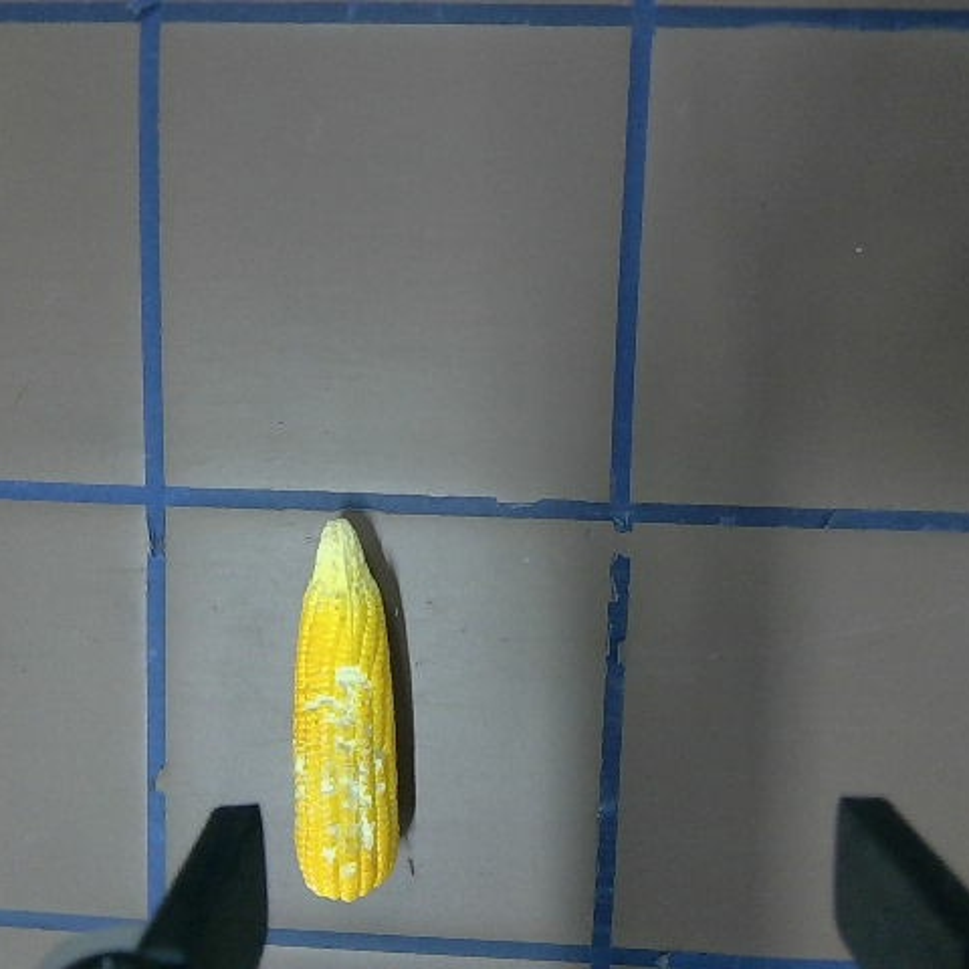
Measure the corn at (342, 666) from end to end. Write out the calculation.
Actual size ≈ 18.8 cm
Edges: (339, 519), (348, 901)
Size in the image = √((348 − 339)² + (901 − 519)²) = 382 px
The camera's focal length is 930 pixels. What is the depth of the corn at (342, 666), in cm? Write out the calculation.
Distance from the camera = focal length × actual size / size in the image = 930 × 18.8 / 382 = 45.8 cm
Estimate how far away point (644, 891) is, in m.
0.494
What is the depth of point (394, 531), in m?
0.480
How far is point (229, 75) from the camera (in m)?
0.457
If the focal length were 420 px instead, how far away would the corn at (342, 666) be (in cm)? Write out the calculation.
Distance from the camera = focal length × actual size / size in the image = 420 × 18.8 / 382 = 20.7 cm
